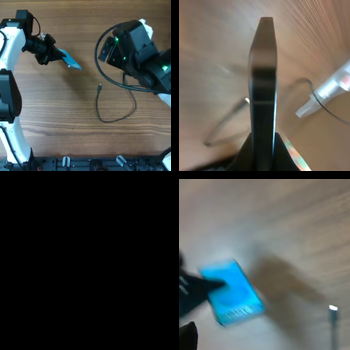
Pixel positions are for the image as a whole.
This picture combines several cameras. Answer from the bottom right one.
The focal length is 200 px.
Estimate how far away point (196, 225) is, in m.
0.54
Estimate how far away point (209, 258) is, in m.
0.51
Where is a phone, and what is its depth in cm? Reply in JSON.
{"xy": [232, 299], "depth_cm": 31.7}
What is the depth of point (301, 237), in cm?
41.8
